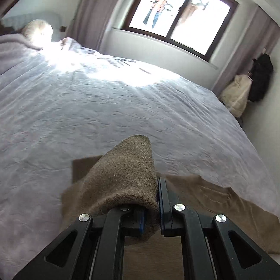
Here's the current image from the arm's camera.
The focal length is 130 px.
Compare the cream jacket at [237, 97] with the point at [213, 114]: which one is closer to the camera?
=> point at [213, 114]
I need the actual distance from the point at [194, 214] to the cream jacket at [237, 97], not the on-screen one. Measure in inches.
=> 74.3
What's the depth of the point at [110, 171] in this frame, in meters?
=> 0.091
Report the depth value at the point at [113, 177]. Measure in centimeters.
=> 8.7
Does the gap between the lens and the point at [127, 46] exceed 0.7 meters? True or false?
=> True.
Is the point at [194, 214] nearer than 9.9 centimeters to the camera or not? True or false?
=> True.
